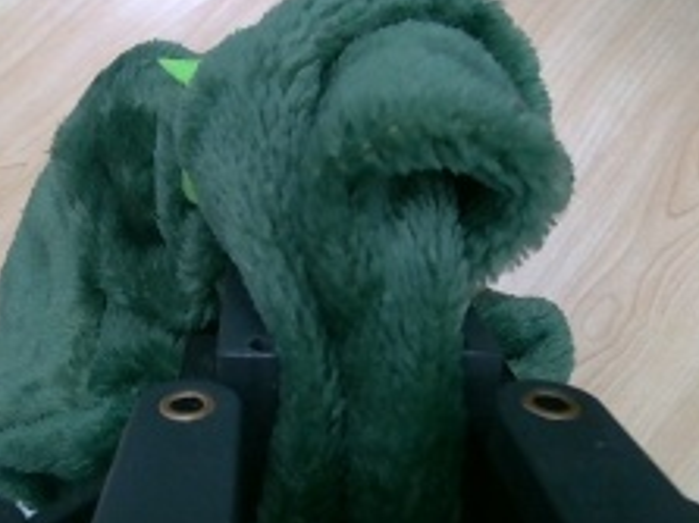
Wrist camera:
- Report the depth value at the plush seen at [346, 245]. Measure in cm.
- 7.7 cm.
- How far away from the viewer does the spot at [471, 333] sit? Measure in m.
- 0.087 m.
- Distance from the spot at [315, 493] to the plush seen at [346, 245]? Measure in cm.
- 2.9 cm.
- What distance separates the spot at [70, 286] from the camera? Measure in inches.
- 4.5 in.
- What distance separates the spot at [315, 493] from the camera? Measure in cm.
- 7.8 cm.
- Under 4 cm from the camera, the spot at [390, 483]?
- No.
